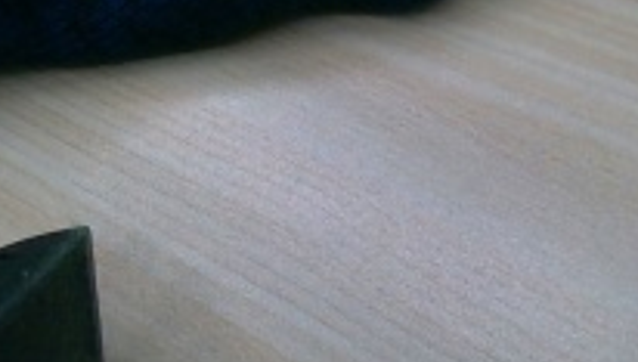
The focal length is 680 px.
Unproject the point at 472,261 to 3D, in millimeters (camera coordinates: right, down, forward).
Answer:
(25, 13, 107)

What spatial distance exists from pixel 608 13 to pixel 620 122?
25mm

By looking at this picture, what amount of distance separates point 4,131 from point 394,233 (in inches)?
2.81

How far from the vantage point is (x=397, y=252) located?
0.108 m

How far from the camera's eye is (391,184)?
114mm

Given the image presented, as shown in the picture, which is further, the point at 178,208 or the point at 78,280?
the point at 178,208

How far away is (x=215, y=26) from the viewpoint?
0.420 feet

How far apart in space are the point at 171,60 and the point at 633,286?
9.0 cm

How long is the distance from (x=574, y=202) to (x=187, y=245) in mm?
64

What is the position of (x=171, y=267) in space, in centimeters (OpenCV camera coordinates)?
(-2.3, 1.4, 10.9)

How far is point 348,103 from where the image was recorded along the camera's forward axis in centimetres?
12.1

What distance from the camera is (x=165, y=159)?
0.118m

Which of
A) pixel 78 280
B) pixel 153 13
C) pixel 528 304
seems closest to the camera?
pixel 78 280

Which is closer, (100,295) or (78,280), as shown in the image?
(78,280)

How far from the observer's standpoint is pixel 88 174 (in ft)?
0.385

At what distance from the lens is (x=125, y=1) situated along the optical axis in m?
0.123

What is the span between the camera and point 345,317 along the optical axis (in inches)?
4.08

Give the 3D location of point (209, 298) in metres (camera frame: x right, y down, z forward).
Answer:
(-0.017, 0.018, 0.106)

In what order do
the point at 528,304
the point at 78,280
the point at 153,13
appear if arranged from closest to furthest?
the point at 78,280
the point at 528,304
the point at 153,13

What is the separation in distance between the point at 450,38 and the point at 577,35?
24mm

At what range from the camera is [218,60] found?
5.02 inches

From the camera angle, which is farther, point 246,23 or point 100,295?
point 246,23

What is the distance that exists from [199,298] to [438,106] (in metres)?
0.053
